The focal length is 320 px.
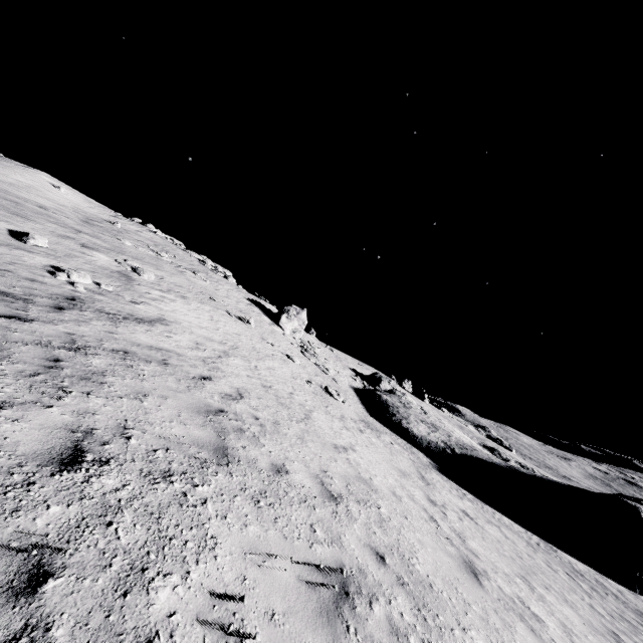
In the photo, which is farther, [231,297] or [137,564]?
[231,297]

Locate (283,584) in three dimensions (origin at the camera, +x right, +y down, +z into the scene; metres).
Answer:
(-0.37, 2.56, 3.13)

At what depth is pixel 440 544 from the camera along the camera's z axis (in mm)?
6555

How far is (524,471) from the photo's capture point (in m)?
22.4

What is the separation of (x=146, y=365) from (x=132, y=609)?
5.88 meters

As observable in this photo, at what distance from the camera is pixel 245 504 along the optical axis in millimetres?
4070

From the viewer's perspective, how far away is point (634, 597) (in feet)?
52.3

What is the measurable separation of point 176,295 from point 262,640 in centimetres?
1846

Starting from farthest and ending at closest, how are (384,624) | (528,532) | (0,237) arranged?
(528,532), (0,237), (384,624)

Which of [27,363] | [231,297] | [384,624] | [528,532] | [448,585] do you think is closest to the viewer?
[384,624]

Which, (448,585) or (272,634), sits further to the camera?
(448,585)

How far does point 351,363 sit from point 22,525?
45.9m

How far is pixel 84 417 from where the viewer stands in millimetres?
3986

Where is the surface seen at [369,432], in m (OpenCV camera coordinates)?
(2.50, 5.82, 16.86)

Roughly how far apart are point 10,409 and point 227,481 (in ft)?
8.43

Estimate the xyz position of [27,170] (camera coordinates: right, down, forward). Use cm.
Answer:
(-2715, -1397, 2970)

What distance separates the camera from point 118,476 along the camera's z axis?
331 cm

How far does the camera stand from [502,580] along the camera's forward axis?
6.64m

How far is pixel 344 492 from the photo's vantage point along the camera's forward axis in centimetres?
629

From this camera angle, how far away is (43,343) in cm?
565

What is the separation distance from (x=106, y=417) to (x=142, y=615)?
9.01 feet

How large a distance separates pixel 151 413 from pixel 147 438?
2.74 ft

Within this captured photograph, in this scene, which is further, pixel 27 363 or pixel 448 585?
pixel 448 585
